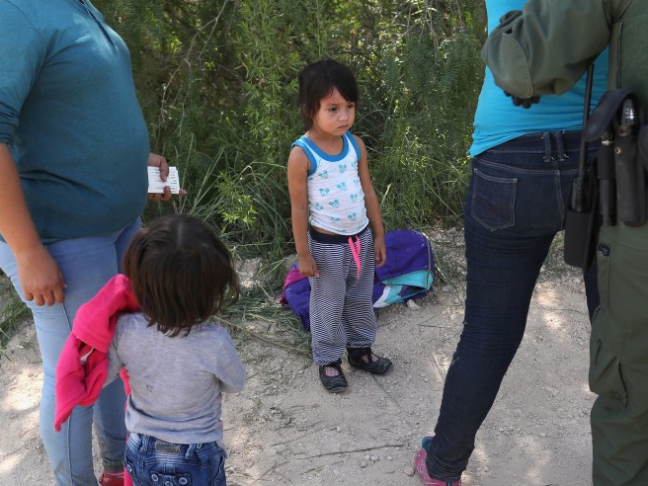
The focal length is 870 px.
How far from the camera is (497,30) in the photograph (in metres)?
2.15

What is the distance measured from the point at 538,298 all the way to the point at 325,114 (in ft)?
5.22

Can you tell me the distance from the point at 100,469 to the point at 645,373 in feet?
6.80

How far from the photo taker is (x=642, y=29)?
1.92 meters

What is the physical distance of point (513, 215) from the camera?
2358 millimetres

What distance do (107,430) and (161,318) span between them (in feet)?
3.46

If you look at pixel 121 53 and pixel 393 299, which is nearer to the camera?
pixel 121 53

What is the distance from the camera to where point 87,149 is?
2.43 metres

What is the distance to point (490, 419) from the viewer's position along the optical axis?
133 inches

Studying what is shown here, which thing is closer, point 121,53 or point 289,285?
point 121,53

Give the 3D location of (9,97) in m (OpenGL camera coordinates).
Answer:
(-0.77, 0.36, -2.18)

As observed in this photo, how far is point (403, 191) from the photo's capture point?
4.55 m

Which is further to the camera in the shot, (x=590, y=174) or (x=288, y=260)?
(x=288, y=260)

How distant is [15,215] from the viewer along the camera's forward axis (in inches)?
88.5

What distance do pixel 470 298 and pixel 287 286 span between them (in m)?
1.70

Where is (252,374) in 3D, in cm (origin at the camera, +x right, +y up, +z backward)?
(-31, -57, -378)

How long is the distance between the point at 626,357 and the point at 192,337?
3.54 ft

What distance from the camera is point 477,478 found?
3029mm

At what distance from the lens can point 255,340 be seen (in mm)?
4020

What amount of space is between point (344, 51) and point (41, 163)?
2.77 metres

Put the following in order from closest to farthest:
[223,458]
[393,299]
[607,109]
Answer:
[607,109] < [223,458] < [393,299]

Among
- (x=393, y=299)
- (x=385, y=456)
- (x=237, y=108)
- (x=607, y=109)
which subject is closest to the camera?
(x=607, y=109)

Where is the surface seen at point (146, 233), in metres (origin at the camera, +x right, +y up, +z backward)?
(-0.42, 0.02, -2.09)
